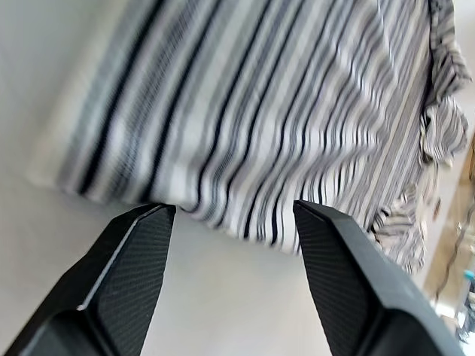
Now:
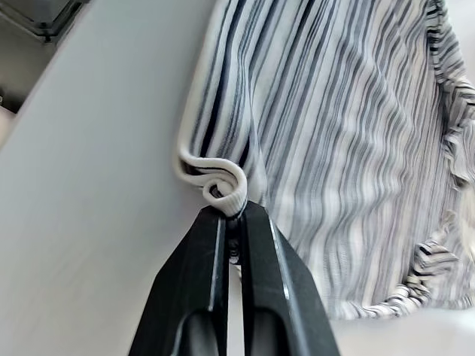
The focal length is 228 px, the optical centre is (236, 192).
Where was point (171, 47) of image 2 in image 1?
out of view
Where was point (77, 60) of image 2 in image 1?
out of view
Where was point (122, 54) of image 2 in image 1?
out of view
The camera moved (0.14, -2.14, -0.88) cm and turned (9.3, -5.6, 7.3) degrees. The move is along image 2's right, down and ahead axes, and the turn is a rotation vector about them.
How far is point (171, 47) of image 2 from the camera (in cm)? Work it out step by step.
Same point in image 1: out of view, so can't triangulate
Depth ≈ 9.4 cm
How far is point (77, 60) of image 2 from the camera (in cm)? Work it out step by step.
Same point in image 1: out of view, so can't triangulate
Depth ≈ 8.5 cm
